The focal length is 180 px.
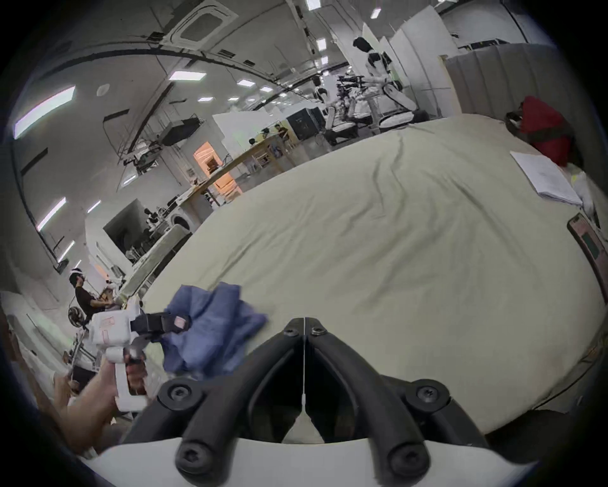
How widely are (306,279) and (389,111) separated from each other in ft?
18.46

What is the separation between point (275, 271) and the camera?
340 millimetres

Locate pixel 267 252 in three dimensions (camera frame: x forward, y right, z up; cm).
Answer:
(41.0, -8.5, -1.9)

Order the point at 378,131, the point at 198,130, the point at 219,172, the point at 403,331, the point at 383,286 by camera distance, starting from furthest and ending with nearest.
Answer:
the point at 198,130 → the point at 378,131 → the point at 219,172 → the point at 383,286 → the point at 403,331

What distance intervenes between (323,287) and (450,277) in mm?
174

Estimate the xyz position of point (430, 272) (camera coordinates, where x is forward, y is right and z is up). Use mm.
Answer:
(186, 157, -35)

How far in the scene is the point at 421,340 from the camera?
139 mm

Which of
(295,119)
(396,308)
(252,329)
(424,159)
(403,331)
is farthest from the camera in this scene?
(295,119)

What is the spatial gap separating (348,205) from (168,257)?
2197mm

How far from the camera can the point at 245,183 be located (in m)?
5.90

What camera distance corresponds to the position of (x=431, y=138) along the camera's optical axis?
0.48 meters

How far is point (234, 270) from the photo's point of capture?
42.3cm

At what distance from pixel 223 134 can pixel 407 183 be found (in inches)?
299.21

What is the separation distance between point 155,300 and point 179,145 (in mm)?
8723

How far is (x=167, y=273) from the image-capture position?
2.669 ft

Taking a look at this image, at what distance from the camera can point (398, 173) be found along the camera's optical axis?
0.40 m

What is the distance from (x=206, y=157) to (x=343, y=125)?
620.7 centimetres

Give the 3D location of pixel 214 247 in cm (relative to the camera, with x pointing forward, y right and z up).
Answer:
(65.7, -35.6, -1.3)

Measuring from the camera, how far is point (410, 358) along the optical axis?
0.13 meters

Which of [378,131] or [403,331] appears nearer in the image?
[403,331]

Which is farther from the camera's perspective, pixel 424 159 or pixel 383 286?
pixel 424 159

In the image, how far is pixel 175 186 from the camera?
20.778 feet

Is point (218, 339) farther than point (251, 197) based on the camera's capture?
No
